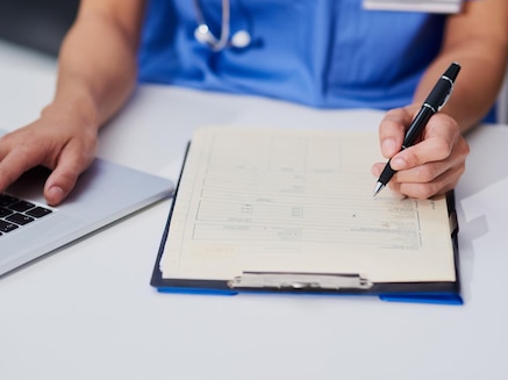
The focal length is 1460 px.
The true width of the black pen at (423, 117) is 1.0 centimeters.
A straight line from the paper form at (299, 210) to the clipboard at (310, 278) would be 9.3 centimeters long.
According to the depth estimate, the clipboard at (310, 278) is 104.6 centimeters from the camera.
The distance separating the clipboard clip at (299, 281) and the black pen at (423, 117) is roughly 18.5 centimeters.
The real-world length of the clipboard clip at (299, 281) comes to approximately 10.3 centimeters.
